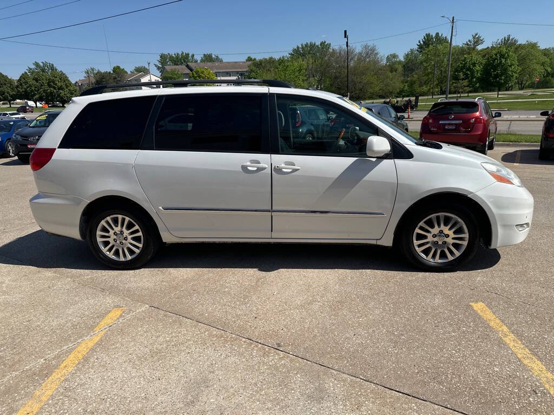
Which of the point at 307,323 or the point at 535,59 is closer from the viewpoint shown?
the point at 307,323

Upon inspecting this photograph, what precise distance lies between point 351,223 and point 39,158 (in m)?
3.32

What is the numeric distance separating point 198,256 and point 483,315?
118 inches

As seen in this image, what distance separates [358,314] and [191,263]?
2039mm

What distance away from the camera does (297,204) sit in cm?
403

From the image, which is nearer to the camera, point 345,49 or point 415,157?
point 415,157

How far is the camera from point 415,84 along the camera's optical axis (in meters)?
72.9

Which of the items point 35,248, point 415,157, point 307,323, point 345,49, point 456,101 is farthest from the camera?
point 345,49

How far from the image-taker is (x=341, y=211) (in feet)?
13.2

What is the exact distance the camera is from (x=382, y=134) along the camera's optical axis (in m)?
4.00

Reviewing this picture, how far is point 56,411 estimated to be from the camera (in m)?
2.39

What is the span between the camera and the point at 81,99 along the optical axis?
170 inches

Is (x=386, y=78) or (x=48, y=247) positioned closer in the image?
(x=48, y=247)

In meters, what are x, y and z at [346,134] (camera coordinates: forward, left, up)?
(4.02, -0.69, 0.72)

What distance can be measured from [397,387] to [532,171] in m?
8.58

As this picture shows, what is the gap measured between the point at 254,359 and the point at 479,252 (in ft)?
10.3

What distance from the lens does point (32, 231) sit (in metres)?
5.88

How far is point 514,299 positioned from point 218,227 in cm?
282

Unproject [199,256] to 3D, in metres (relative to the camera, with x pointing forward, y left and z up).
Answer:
(4.76, 0.91, -0.58)

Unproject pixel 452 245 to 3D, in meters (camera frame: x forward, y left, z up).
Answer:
(4.09, -1.76, -0.38)

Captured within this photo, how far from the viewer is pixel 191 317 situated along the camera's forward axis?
340 centimetres

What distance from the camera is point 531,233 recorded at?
5227 millimetres

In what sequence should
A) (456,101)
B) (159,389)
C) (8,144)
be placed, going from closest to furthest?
(159,389)
(456,101)
(8,144)
